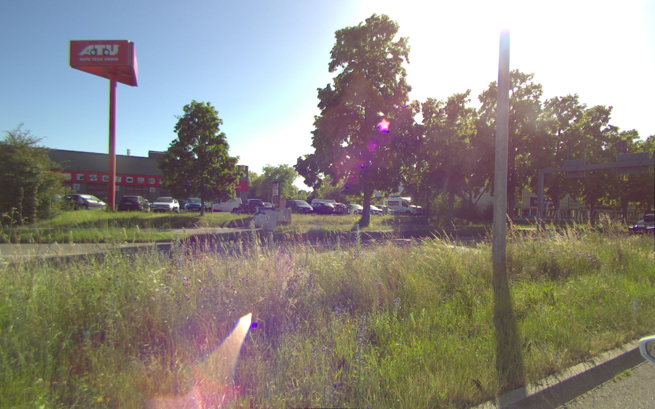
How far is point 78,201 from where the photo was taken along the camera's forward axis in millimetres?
26860

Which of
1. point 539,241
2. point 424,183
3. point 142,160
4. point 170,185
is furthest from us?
point 142,160

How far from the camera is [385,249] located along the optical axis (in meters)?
5.64

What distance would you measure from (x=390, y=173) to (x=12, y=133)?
86.2 feet

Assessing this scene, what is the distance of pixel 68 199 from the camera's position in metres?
23.3

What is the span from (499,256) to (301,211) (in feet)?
90.8

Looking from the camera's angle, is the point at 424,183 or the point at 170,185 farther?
the point at 424,183

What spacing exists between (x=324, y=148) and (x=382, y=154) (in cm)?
459

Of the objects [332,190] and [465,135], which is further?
[332,190]

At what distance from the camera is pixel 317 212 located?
111 feet

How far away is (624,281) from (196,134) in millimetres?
27349

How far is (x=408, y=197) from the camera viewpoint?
4143 centimetres

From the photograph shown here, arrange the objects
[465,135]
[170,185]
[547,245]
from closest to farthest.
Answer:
1. [547,245]
2. [170,185]
3. [465,135]

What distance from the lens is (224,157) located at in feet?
87.5

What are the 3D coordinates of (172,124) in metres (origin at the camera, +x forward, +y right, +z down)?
(25.53, -11.98, -6.02)

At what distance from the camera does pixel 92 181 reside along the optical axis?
5355 cm

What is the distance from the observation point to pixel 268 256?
4623 millimetres

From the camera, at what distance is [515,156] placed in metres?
39.3

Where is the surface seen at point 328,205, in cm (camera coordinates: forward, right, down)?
(3559, -18, -14)

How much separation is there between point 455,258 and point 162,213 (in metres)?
25.6

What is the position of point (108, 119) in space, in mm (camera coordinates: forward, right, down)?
(29143, -19180, -7315)

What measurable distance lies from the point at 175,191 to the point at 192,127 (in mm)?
5338

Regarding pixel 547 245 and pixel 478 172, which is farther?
pixel 478 172
